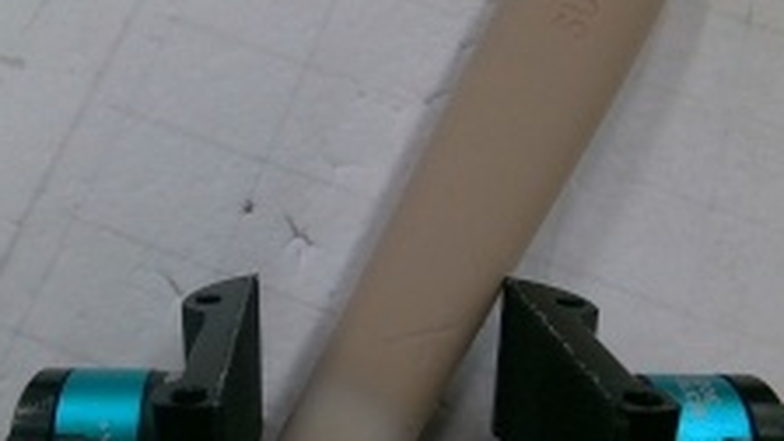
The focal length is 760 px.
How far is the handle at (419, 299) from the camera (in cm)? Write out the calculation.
True size ≈ 1.6 cm
Edge pixels: (364, 269), (478, 331)
Apparent size = √((478 - 364)² + (331 - 269)²) = 130 px
Distance from the camera = focal length × true size / apparent size = 760 × 1.6 / 130 = 9.4 cm
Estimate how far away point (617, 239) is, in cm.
12.1
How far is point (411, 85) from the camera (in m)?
0.128
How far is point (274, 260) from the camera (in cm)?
11.7
